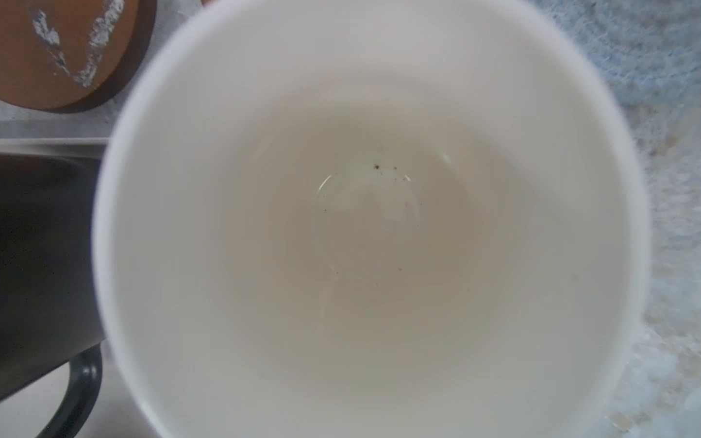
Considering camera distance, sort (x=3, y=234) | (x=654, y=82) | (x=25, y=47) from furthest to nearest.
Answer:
(x=25, y=47) → (x=654, y=82) → (x=3, y=234)

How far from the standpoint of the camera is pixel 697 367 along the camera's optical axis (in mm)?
151

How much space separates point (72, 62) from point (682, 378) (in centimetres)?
31.9

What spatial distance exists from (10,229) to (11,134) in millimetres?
116

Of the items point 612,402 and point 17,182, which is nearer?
point 17,182

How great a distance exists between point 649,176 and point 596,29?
2.54 inches

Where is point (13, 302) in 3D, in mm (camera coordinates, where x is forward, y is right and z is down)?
(96, -99, 23)

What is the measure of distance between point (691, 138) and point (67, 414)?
1.002 ft

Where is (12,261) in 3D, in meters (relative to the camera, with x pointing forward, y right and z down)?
(0.097, -0.099, 0.012)

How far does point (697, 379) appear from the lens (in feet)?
0.496

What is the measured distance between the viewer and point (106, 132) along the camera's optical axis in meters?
0.169

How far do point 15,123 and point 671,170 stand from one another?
31.7 cm

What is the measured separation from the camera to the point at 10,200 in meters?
0.102

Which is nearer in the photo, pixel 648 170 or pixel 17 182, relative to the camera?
pixel 17 182

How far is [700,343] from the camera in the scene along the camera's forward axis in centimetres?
14.9

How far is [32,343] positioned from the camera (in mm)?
103

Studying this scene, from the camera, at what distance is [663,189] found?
14.5 centimetres

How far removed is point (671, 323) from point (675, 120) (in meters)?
0.087

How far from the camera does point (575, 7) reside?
5.35 inches

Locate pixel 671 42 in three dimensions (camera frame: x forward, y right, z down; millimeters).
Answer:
(134, 130, -66)

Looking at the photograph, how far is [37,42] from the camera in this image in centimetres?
15.6

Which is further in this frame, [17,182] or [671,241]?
[671,241]

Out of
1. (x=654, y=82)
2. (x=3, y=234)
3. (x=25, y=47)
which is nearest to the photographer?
(x=3, y=234)
